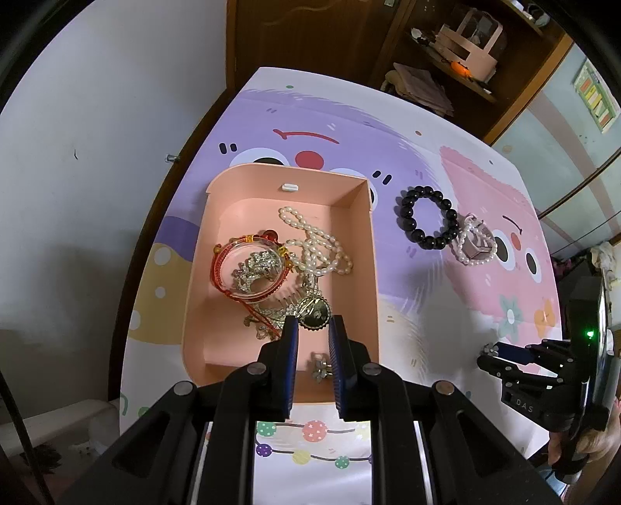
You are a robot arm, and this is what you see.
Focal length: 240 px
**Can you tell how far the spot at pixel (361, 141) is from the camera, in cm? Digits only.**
28.5

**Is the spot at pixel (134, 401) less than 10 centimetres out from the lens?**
No.

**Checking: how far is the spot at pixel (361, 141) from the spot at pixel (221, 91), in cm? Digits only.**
132.9

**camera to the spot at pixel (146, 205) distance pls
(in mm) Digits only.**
752

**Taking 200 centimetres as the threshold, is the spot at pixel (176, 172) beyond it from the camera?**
No.

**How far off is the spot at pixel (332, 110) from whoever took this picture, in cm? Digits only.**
30.2

